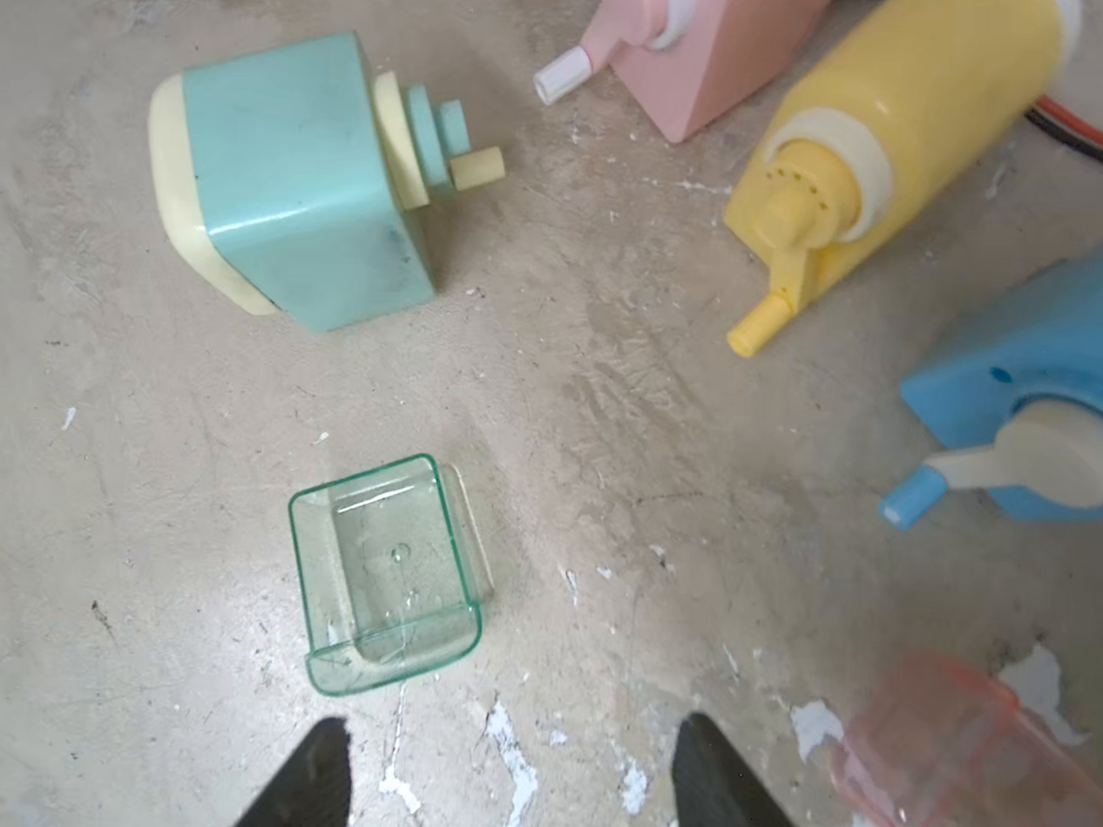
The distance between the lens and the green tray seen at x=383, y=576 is 21.4 cm.
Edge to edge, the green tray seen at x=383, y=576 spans 6.7 cm.
